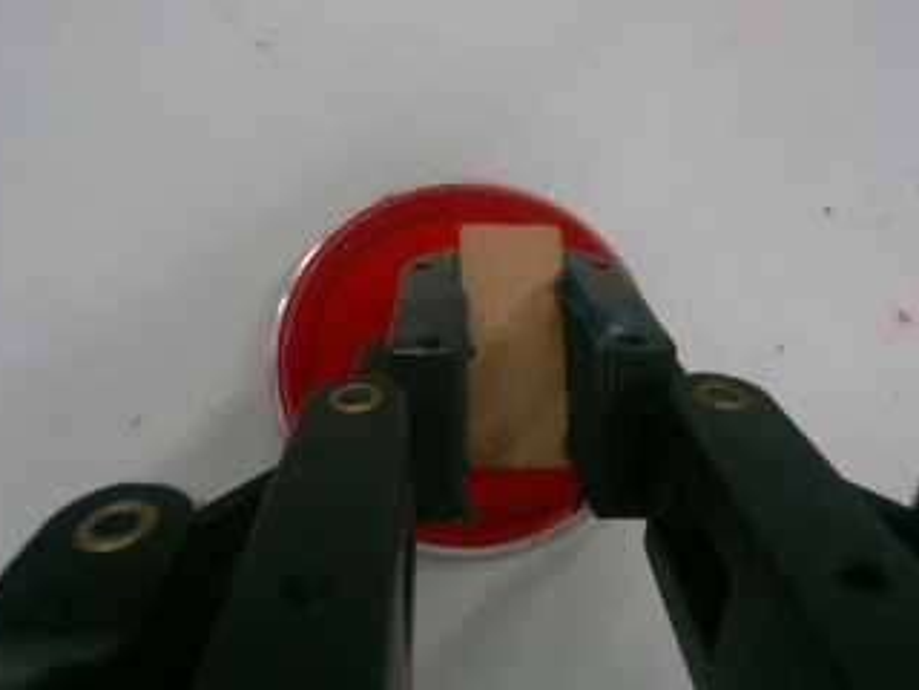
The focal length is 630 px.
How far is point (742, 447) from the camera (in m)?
0.07
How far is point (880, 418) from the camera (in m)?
0.14
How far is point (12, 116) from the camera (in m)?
0.15
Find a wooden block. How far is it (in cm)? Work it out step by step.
Location: (509, 251)
Opposite edges: (510, 224), (518, 465)
Size in the image = sqrt((518 - 510)^2 + (465 - 224)^2) = 241 px
Real size: about 3.7 cm
Depth = focal length * real size / size in the image = 630 * 3.7 / 241 = 9.7 cm
